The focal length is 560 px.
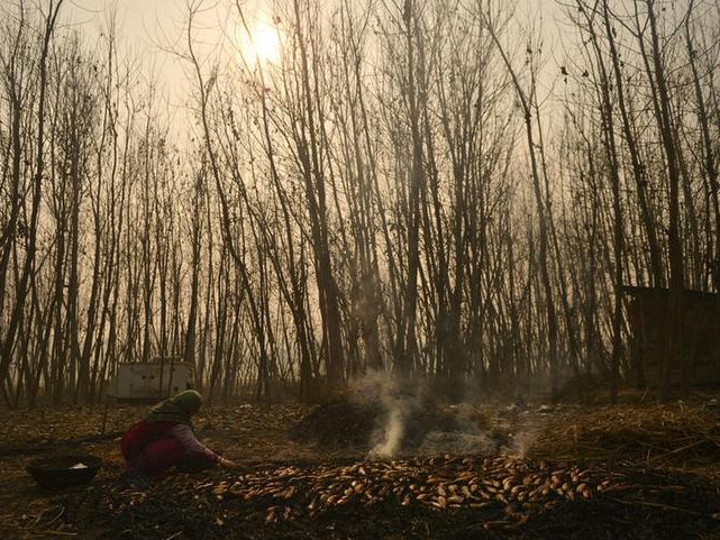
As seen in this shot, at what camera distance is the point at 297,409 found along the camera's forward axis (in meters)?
11.4

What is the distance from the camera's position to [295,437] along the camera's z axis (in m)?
7.83

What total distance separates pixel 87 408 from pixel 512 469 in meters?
11.1

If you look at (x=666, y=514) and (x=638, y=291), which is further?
(x=638, y=291)

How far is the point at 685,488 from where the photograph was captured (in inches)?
139

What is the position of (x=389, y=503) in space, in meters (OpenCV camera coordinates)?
(0.19, 1.50, 3.59)

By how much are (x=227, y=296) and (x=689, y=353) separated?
11.3 m

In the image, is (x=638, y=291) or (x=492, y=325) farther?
(x=492, y=325)

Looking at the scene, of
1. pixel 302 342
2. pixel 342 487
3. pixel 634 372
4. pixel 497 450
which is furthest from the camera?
pixel 634 372

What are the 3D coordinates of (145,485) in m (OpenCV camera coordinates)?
(-1.68, 1.69, 4.40)

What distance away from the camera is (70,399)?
57.9 ft

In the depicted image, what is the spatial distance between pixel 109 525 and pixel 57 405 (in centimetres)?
1045

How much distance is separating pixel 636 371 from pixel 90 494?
10.8 m

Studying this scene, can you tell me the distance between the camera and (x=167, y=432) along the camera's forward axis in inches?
193

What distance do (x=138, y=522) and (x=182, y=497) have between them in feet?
1.26

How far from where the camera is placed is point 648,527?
3117mm

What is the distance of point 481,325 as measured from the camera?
17.1 meters

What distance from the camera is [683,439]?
4.97 m

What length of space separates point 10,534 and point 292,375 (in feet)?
58.8

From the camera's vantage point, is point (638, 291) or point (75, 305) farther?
point (75, 305)

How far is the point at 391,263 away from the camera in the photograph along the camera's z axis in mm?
13371

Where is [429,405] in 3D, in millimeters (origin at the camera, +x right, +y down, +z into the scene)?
(928, 1812, 7448)

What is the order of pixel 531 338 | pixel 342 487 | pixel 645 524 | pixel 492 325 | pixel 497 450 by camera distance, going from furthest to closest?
1. pixel 531 338
2. pixel 492 325
3. pixel 497 450
4. pixel 342 487
5. pixel 645 524
